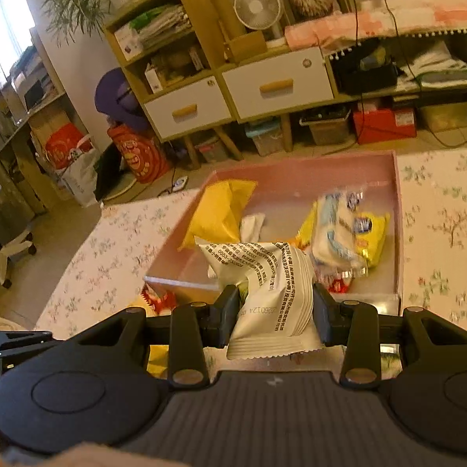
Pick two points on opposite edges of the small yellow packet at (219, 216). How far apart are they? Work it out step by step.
Real size ≈ 5.0 cm
Opposite edges: (196, 209), (240, 222)
Size in the image = √((240 − 196)² + (222 − 209)²) = 46 px
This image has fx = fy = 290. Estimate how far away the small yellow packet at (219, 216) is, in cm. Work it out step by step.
Distance = focal length × real size / size in the image = 290 × 5.0 / 46 = 31.5 cm
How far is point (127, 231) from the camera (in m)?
0.470
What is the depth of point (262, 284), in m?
0.130
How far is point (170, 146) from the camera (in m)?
1.296
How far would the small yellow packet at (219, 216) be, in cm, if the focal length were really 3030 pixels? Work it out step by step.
Distance = focal length × real size / size in the image = 3030 × 5.0 / 46 = 329.3 cm
